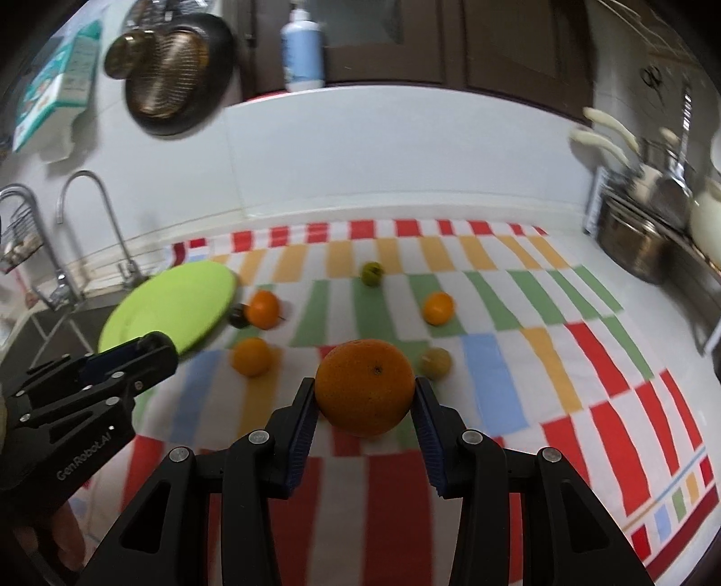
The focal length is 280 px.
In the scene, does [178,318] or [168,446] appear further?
[178,318]

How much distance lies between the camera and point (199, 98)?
0.876 ft

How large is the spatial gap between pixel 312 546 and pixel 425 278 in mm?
308

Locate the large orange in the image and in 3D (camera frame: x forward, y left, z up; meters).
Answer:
[365,388], at (0.097, 0.000, -0.028)

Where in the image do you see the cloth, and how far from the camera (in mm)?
(518, 316), 281 mm

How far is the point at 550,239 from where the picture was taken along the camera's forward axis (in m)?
0.427

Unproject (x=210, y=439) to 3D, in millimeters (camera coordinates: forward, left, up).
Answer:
(184, 126, -106)

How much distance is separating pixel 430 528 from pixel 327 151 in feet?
1.559

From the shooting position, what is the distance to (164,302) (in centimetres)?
32.5

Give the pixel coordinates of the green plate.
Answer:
(176, 307)

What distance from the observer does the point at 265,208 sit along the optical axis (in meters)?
0.436

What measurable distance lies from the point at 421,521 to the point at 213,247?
0.497 meters

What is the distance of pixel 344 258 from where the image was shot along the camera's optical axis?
15.24 inches

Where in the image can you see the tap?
(114,220)

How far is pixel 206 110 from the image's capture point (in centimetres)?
29.4

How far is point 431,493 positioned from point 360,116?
1.531ft

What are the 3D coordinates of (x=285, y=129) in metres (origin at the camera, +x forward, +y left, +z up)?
(0.353, 0.123, 0.282)

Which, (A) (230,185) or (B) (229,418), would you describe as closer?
(B) (229,418)

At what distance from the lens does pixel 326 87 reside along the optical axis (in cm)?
35.2

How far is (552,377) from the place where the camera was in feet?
0.700

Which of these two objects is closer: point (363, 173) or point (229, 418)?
point (229, 418)
